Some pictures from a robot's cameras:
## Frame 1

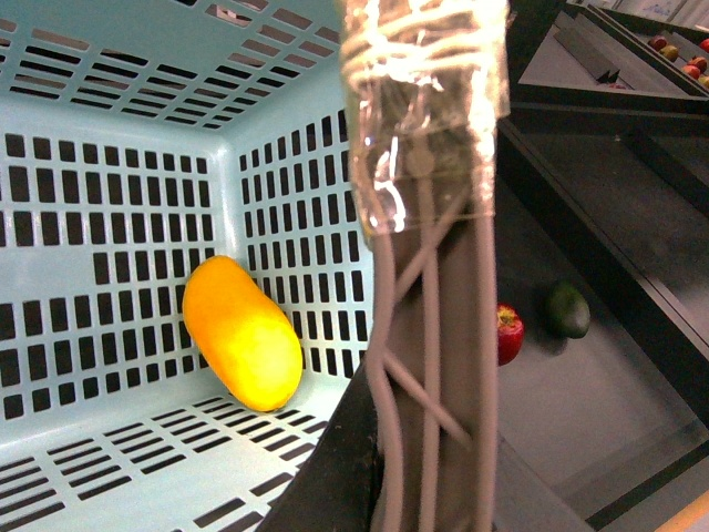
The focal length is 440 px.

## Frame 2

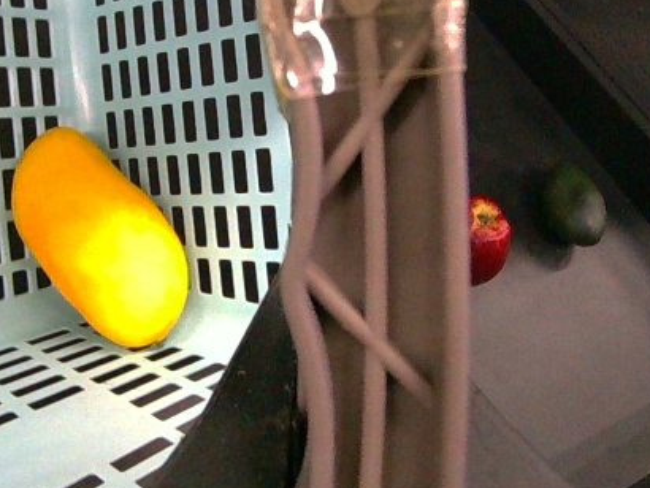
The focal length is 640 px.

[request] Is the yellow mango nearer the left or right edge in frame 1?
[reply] Left
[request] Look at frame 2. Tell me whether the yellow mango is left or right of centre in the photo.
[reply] Left
